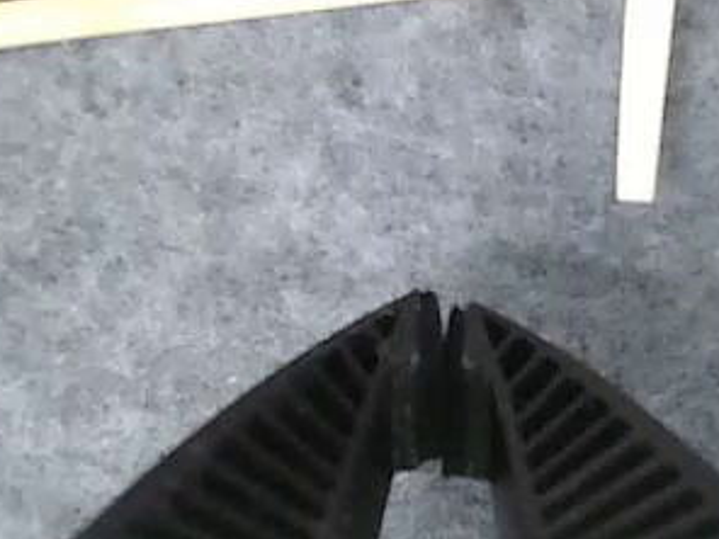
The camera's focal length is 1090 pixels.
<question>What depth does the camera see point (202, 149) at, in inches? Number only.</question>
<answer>5.5</answer>
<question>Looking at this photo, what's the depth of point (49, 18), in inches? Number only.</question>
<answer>5.4</answer>
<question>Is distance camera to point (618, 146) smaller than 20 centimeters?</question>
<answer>Yes.</answer>
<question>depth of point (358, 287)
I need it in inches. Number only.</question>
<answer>5.5</answer>
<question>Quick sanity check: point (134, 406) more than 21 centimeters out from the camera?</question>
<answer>No.</answer>
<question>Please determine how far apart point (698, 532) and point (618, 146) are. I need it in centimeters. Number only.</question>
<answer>5.6</answer>
